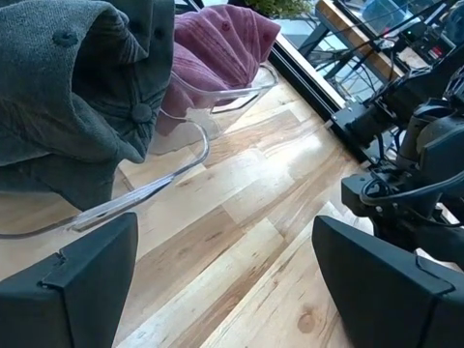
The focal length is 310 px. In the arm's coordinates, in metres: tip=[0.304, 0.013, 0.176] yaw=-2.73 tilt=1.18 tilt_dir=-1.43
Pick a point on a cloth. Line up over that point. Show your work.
Cloth: pixel (32, 80)
Spot straight below the gripper: (83, 346)
Error right in the image ~ -0.082 m
Error up in the image ~ 0.049 m
Image right, in the arm's axes = (cos(yaw), sin(yaw)) = (cos(-2.73), sin(-2.73)) = (-0.916, -0.400)
Image up, in the arm's axes = (-sin(yaw), cos(yaw)) = (0.400, -0.916)
Move = error right * image right + error up * image up = -0.082 * (-0.916, -0.400) + 0.049 * (0.400, -0.916) = (0.095, -0.012) m
Goal = tip + move = (0.304, 0.013) + (0.095, -0.012) = (0.399, 0.001) m
Distance to move = sqrt(0.095**2 + (-0.012)**2) = 0.096 m
Lined up to begin with (within 0.02 m)? 0.096 >= 0.02, so no
